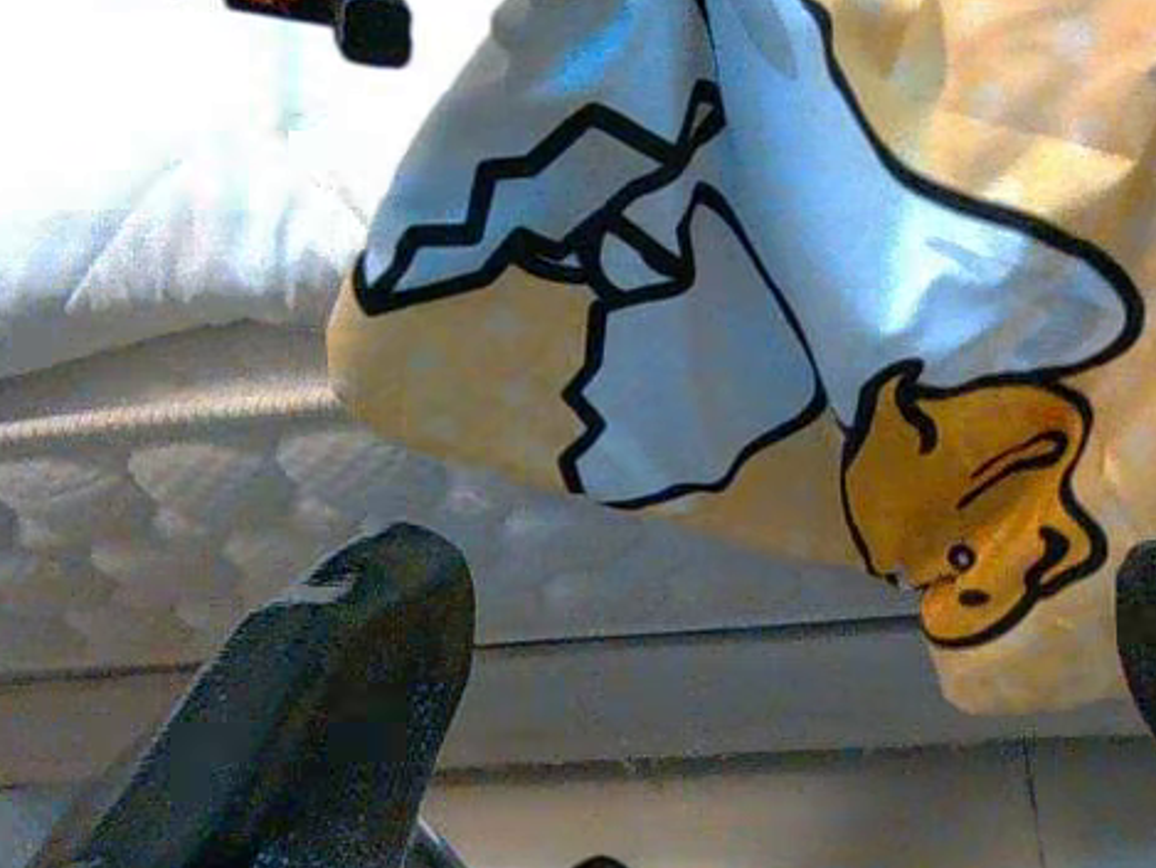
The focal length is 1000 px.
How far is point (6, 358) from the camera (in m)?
0.37
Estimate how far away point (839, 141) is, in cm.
28.6
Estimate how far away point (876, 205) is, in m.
0.29
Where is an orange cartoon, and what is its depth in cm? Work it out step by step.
Position in the image: (969, 501)
Edge pixels: (844, 516), (1072, 493)
Span in pixels = √((1072 - 844)² + (516 - 493)²) = 229 px
Actual span ≈ 8.2 cm
Distance from the camera = focal length × actual span / span in pixels = 1000 × 8.2 / 229 = 35.8 cm
